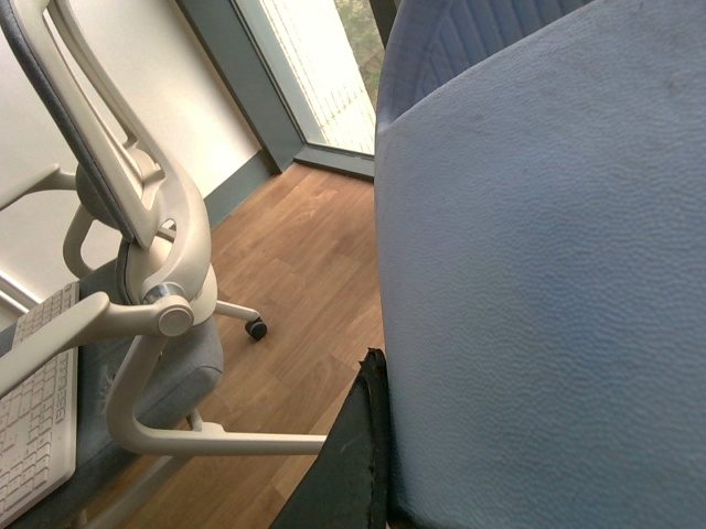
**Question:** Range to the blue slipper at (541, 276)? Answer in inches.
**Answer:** around 2.5 inches

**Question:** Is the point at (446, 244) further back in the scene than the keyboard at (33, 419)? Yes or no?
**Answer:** no

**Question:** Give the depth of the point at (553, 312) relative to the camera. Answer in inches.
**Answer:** around 2.4 inches

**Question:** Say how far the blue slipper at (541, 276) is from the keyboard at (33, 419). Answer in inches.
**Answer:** around 27.6 inches

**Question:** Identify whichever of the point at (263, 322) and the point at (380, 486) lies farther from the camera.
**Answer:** the point at (263, 322)

